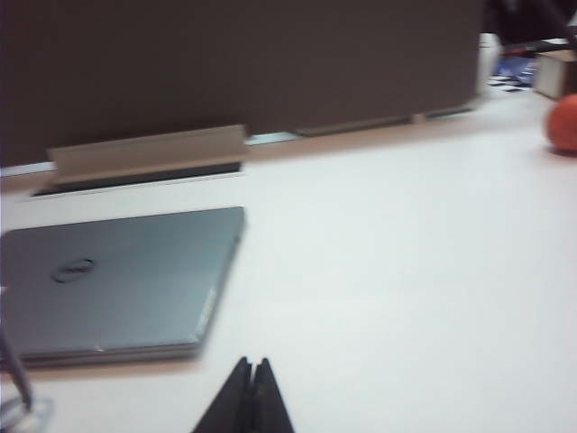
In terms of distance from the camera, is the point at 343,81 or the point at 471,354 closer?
the point at 471,354

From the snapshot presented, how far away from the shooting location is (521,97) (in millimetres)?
808

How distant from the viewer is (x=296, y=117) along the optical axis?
0.75 meters

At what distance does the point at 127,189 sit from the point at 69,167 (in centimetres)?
18.8

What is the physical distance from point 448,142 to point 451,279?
1.160 ft

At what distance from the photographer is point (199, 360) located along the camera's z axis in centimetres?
31.8

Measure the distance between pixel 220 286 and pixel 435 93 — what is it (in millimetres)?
547

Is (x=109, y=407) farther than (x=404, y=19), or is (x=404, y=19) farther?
(x=404, y=19)

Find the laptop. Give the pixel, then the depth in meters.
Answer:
(118, 280), 0.398 meters

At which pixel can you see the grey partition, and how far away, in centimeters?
(235,63), 70.3 centimeters

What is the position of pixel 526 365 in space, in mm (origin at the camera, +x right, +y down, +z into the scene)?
(154, 100, 273)

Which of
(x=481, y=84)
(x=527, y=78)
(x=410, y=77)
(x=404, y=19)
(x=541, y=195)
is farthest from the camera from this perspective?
(x=527, y=78)

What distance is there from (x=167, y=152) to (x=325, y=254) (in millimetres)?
456

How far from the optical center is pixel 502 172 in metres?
0.53

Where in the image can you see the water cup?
[16, 379]

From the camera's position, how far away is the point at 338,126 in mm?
767

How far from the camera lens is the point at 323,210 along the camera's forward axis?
51.0 centimetres

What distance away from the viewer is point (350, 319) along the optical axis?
13.11 inches

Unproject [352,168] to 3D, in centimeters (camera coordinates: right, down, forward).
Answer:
(8.9, -7.1, 61.6)

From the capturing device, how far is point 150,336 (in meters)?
0.32
